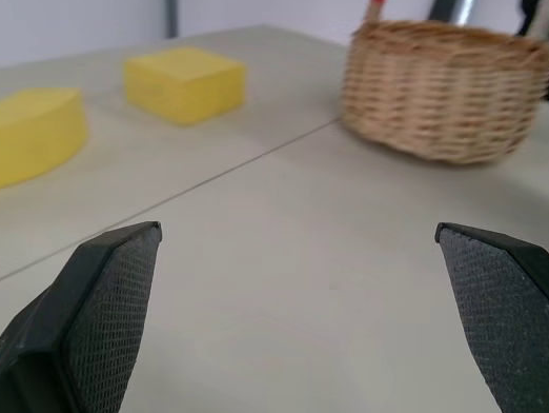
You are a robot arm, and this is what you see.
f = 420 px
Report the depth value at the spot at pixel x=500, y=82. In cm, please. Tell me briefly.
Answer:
The depth is 35.8 cm.
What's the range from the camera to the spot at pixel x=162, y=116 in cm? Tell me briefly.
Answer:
Around 45.0 cm.
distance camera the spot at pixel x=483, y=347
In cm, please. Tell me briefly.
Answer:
It's roughly 8.5 cm from the lens.
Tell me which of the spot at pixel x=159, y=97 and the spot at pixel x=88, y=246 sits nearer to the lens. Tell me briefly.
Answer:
Pretty sure it's the spot at pixel x=88, y=246.
